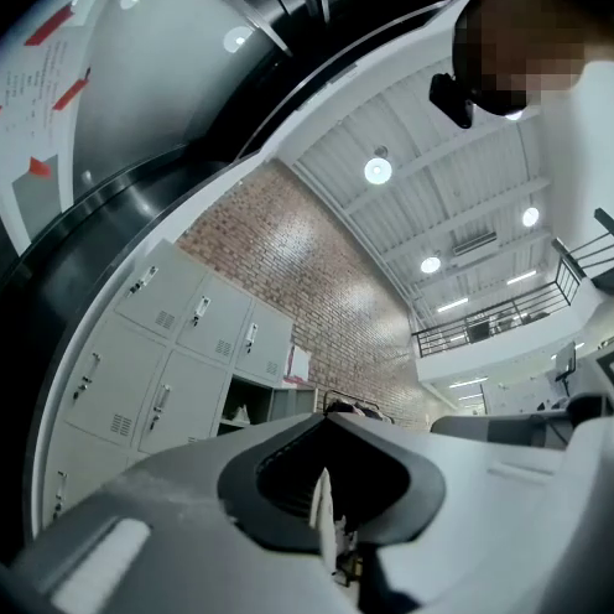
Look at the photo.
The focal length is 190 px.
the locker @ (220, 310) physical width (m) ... 0.247
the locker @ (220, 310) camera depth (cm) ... 87.8
